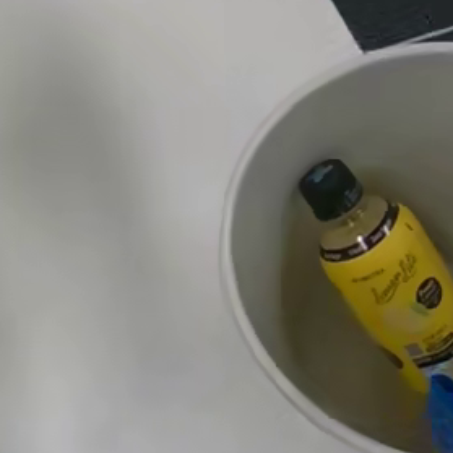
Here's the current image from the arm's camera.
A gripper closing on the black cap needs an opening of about 1 in.
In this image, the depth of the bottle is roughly 14 in.
